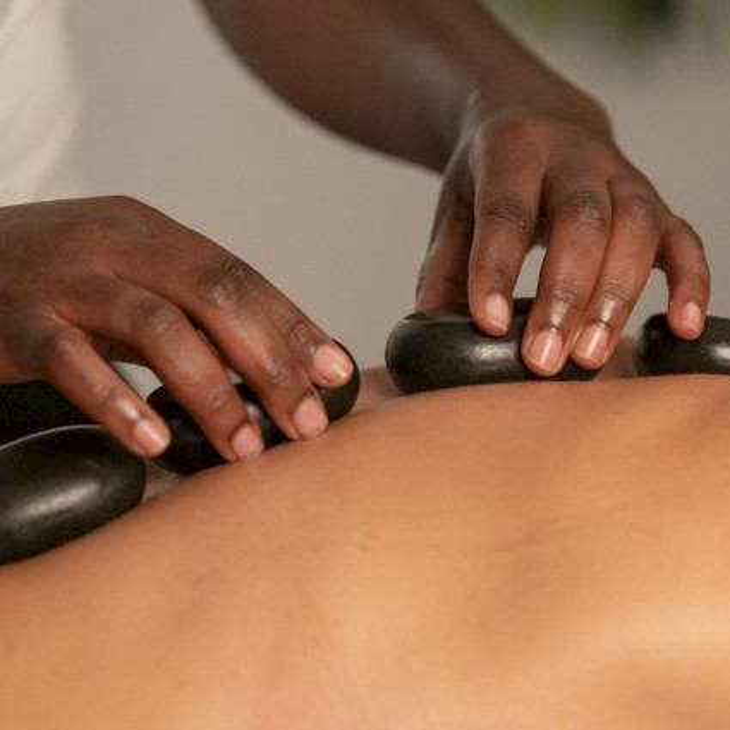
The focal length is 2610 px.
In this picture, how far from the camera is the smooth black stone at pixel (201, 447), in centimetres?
The smooth black stone at pixel (201, 447) sits about 86.0 cm away.

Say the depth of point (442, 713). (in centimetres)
Around 76.1 cm.

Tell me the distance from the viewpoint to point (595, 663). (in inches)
The camera is 30.1 in from point (595, 663).

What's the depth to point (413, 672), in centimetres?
76.6 cm or so.

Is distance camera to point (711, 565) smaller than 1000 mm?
Yes.

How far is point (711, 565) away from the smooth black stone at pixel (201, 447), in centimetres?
I get 18.4 cm.

